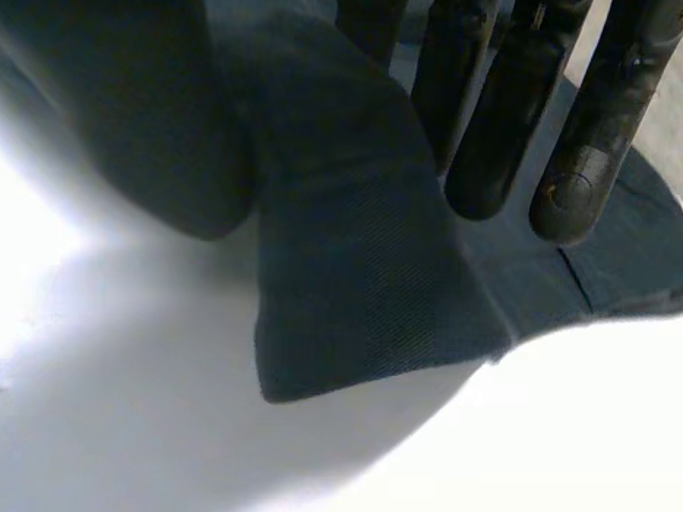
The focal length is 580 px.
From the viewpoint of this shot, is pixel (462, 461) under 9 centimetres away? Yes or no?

no

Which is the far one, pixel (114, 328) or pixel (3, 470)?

pixel (114, 328)

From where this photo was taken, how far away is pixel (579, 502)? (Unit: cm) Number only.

21.2

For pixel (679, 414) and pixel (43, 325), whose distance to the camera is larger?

pixel (679, 414)

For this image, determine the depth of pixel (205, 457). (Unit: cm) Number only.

15.3

